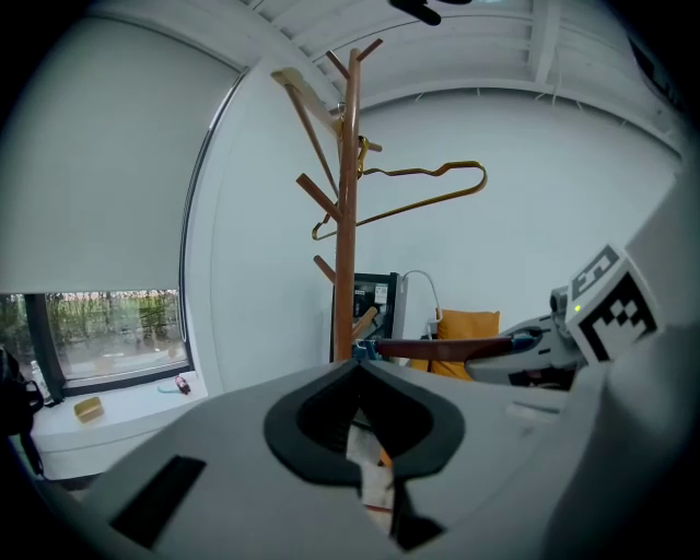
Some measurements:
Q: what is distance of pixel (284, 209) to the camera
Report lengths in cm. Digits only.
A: 104
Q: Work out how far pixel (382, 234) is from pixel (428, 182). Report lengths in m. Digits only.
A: 0.55
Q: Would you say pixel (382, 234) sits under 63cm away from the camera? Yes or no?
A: No.
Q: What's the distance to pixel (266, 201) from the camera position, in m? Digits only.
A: 0.91
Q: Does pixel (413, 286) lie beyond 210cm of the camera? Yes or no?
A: No.
